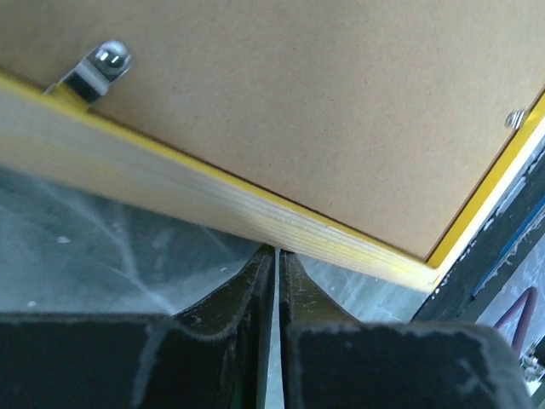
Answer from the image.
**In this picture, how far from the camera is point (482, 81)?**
About 17.1 centimetres

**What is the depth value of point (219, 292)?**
About 9.5 centimetres

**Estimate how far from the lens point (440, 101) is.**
About 16.2 centimetres

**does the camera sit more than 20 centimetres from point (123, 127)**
Nope

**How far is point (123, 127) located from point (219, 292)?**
About 5.1 centimetres

